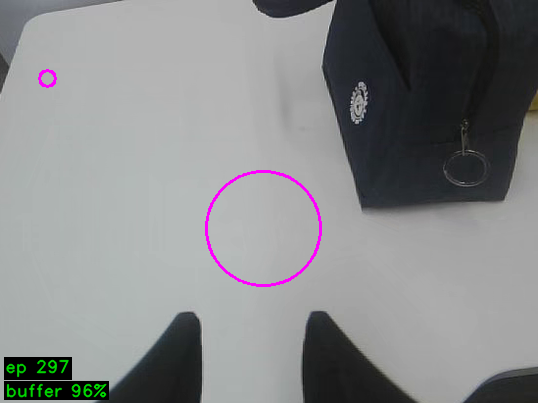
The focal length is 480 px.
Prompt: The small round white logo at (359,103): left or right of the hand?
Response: The small round white logo at (359,103) is positioned to the gripper's right.

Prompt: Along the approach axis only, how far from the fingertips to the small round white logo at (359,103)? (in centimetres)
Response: Measured along the approach axis, the fingertips are short of the small round white logo at (359,103) by 25.0 centimeters.

